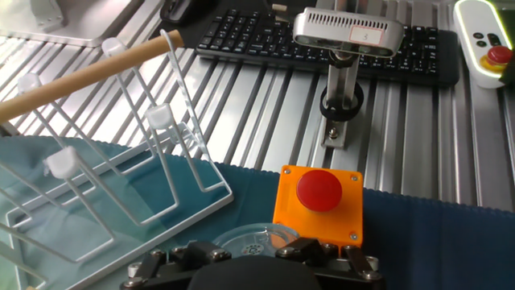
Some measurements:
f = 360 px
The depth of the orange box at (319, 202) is 31.0 cm.
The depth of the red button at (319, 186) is 31.8 cm.
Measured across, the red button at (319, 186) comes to 3.8 cm.
